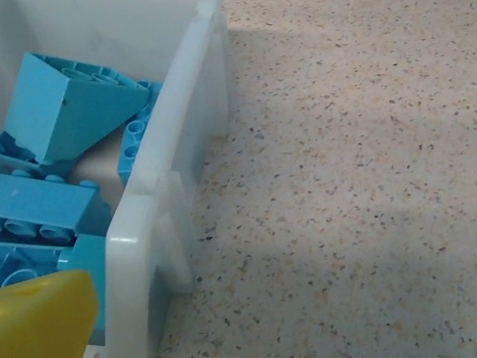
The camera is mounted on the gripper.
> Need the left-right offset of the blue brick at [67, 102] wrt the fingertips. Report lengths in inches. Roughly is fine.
4 to the left
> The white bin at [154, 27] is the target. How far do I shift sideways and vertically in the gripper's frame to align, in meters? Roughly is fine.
0.07 to the left and 0.04 up
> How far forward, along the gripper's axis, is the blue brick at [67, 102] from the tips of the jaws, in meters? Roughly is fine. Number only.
0.09
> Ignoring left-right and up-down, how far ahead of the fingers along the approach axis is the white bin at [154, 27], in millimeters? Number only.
141
